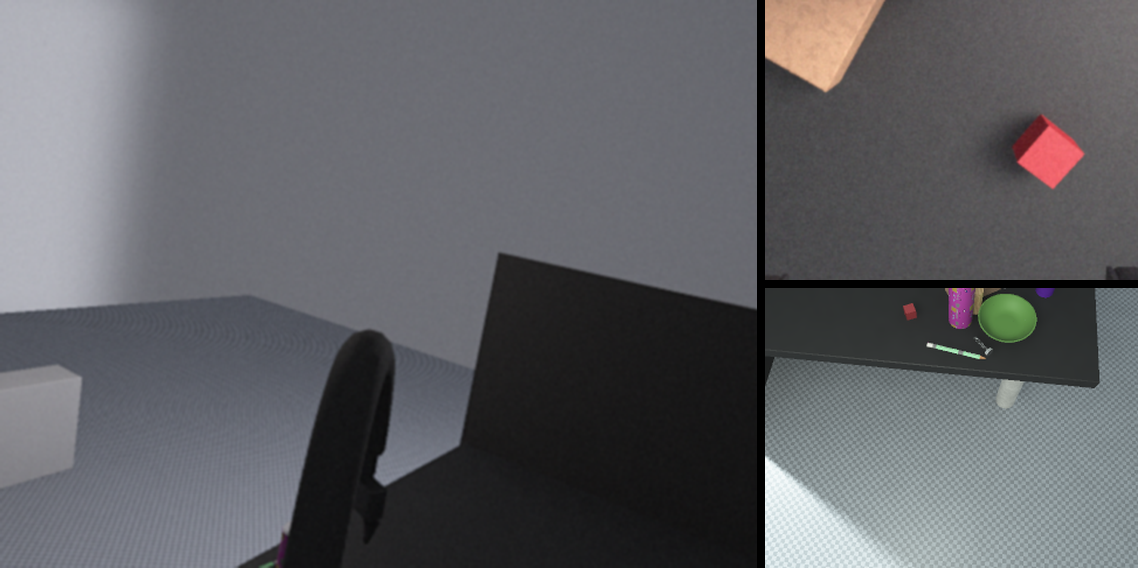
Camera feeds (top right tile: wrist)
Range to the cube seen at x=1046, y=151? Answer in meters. approx. 0.206m
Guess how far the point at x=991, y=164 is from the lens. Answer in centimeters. approx. 23.3cm
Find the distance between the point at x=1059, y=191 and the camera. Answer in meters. approx. 0.237m
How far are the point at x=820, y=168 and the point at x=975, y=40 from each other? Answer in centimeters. approx. 10.3cm
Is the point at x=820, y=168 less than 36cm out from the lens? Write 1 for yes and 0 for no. 1
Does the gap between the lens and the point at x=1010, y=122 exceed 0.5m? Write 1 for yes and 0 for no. 0
